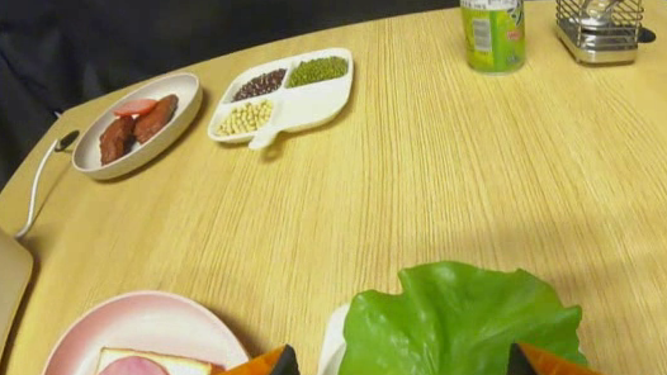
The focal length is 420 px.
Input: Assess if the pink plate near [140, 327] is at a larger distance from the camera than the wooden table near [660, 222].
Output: yes
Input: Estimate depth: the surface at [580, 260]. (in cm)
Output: 20.8cm
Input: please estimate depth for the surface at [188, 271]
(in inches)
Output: 12.1in
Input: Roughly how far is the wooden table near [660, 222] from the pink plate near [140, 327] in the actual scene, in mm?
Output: 361mm
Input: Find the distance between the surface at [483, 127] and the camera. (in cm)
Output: 31.8cm
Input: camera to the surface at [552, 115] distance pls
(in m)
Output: 0.302m
